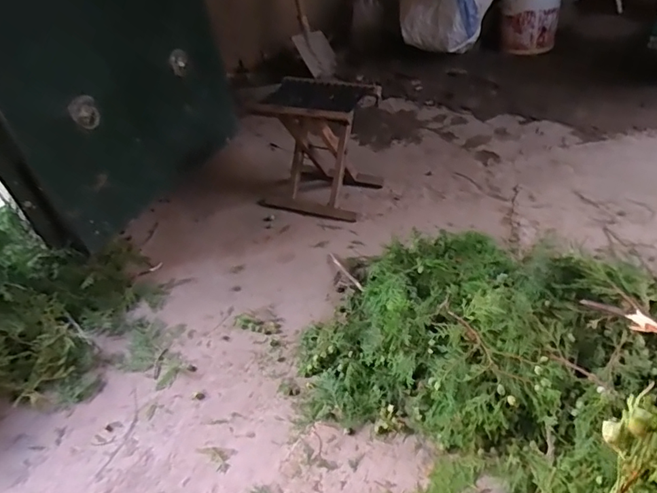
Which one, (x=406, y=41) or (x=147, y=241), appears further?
(x=406, y=41)

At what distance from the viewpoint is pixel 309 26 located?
2.179 metres

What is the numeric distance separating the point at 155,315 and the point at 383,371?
0.623m

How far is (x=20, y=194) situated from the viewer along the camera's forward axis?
1237mm

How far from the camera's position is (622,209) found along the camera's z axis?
125.8 centimetres

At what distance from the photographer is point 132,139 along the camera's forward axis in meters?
1.307

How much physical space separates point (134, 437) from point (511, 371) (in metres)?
0.727

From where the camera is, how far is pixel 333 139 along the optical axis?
1.377 meters

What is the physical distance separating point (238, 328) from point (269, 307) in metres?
0.088

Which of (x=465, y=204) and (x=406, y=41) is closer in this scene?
(x=465, y=204)

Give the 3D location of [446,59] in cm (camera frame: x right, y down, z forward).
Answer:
(53.9, -85.1, 217.2)

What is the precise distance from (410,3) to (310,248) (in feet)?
4.397

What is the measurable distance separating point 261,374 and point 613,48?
2.110m

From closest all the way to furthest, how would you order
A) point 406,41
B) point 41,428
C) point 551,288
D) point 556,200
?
point 551,288, point 41,428, point 556,200, point 406,41

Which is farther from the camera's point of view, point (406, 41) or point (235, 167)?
point (406, 41)

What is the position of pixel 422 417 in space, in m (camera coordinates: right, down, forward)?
(0.178, 0.323, 0.893)

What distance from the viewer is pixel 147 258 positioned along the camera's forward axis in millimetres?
1395

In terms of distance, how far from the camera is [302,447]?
0.898 metres

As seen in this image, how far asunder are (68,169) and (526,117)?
4.851 feet

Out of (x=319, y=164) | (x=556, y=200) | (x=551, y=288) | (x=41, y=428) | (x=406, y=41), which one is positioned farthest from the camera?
(x=406, y=41)

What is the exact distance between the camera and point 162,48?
132.7 cm

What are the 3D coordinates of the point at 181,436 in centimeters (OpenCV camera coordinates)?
(-27.9, 36.7, 95.4)

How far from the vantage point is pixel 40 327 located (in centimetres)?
120.9
